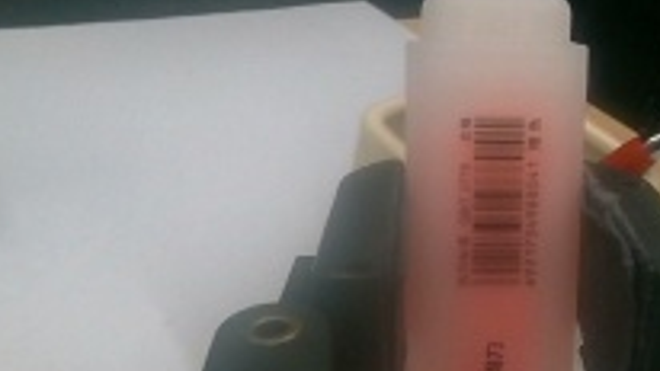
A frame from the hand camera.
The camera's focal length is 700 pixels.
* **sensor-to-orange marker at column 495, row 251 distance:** 9.2cm
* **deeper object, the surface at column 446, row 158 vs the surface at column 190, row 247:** the surface at column 190, row 247
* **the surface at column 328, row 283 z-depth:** 7.6cm
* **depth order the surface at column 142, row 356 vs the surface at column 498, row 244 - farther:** the surface at column 142, row 356
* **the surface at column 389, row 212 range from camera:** 9.0cm
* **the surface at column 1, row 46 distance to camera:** 47.3cm
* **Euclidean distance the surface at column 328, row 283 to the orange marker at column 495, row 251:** 2.7cm
